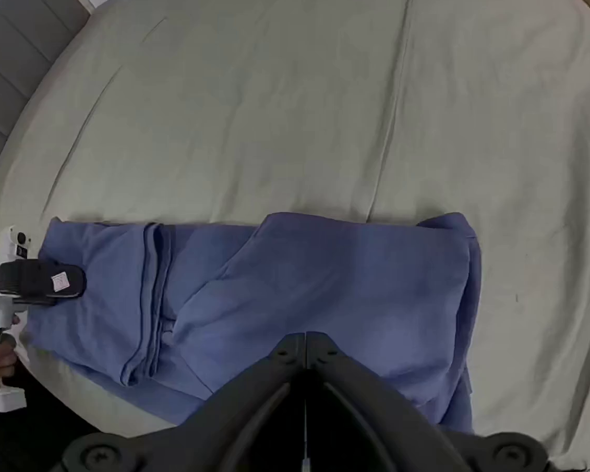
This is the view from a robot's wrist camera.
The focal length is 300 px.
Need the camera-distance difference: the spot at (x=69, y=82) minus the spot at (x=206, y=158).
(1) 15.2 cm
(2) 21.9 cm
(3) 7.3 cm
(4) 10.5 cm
2
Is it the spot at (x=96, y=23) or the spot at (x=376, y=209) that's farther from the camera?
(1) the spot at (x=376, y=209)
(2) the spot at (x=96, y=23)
2
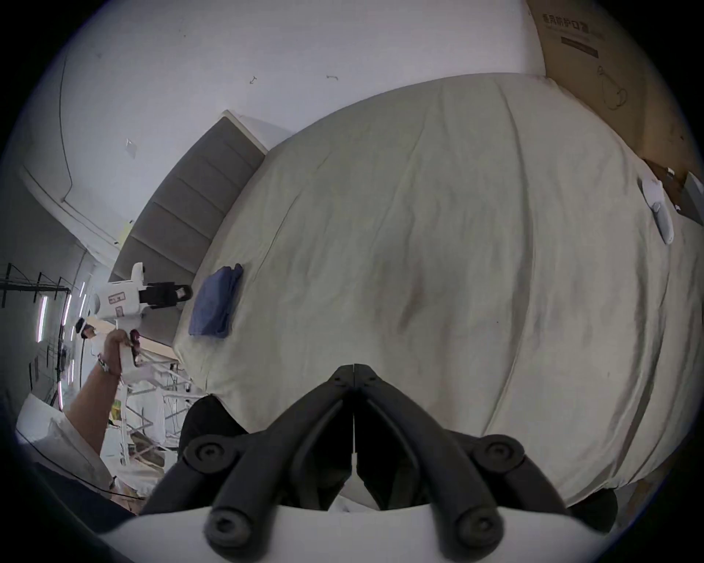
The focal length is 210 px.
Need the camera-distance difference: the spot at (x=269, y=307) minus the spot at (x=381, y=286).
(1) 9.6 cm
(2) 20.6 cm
1
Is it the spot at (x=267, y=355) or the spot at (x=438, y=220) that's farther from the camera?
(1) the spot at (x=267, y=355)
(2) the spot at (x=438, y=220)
1
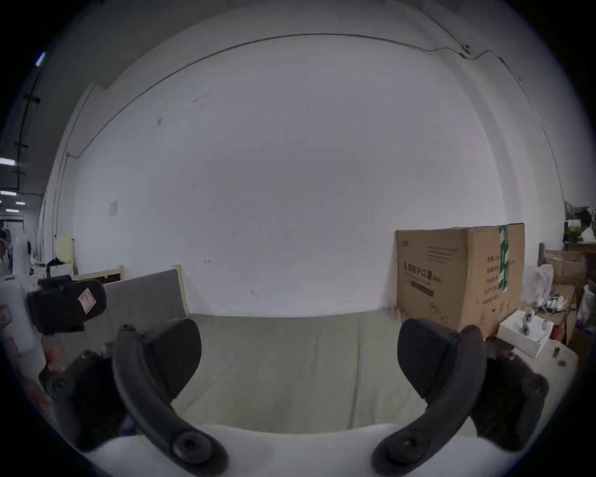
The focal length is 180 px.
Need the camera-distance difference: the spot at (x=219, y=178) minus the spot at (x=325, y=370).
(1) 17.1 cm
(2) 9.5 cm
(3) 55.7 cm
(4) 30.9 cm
3
